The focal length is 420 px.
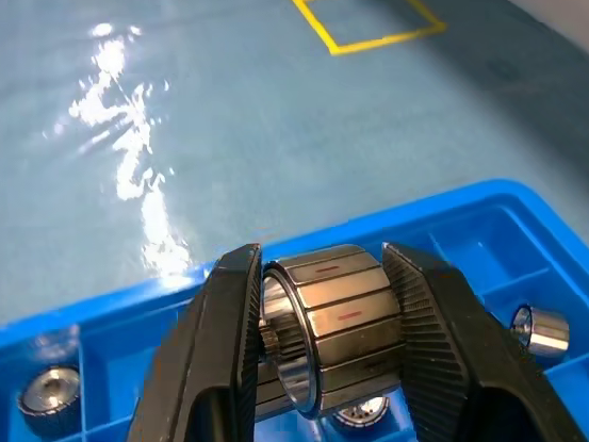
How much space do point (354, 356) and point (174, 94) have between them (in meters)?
0.43

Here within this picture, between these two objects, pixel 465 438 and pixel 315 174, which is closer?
pixel 465 438

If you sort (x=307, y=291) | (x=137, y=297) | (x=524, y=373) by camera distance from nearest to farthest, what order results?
(x=524, y=373) < (x=307, y=291) < (x=137, y=297)

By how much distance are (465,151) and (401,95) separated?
101mm

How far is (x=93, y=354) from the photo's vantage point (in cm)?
23.6

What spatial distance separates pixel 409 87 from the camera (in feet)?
1.50

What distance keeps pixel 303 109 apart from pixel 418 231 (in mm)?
220

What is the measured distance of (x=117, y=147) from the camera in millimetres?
393

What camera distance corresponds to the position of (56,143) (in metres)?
0.40

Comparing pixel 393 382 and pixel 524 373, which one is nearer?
pixel 524 373

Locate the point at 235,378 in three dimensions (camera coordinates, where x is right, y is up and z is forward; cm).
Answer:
(-0.9, -2.3, 6.2)

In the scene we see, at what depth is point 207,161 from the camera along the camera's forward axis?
0.38m

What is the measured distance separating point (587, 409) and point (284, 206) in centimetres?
23.0

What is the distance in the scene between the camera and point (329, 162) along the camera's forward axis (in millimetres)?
384

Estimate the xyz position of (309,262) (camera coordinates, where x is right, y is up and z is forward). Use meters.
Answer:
(0.003, -0.009, 0.093)

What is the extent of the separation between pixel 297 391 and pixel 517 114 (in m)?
0.43

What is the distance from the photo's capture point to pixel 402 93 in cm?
45.2

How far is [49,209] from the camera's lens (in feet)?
1.12

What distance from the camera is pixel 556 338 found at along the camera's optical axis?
22.4 centimetres

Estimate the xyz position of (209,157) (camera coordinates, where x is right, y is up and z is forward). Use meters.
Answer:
(-0.080, 0.060, 0.386)

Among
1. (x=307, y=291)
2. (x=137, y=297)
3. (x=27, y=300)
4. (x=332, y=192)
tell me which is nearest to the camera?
(x=307, y=291)

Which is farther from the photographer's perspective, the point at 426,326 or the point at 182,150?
the point at 182,150

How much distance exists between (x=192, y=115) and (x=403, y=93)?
0.23 m
